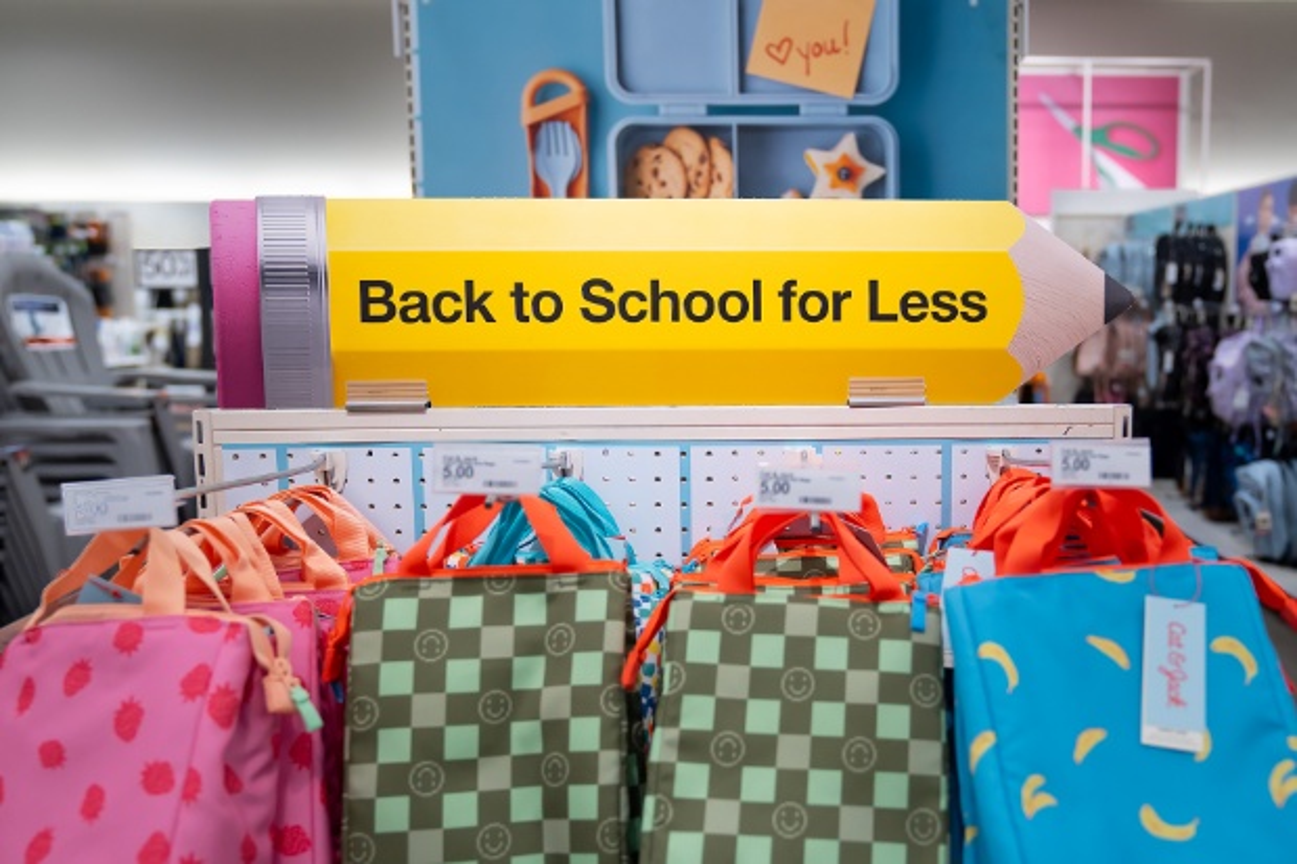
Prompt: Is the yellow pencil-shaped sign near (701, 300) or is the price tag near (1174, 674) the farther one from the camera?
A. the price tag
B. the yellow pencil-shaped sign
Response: B.

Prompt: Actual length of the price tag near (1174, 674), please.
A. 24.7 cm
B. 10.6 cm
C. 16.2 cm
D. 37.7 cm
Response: B.

